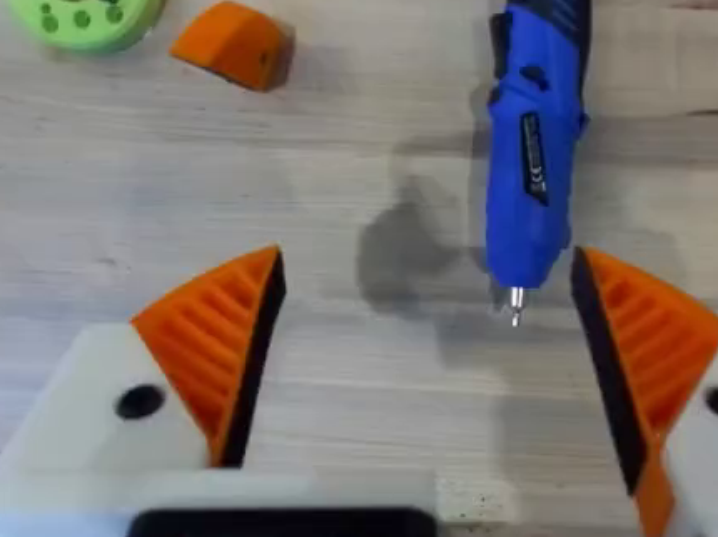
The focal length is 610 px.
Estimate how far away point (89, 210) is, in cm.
37.9
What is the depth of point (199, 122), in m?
0.371
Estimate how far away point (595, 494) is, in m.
0.389
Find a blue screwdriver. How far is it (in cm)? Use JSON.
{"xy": [540, 29], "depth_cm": 32.2}
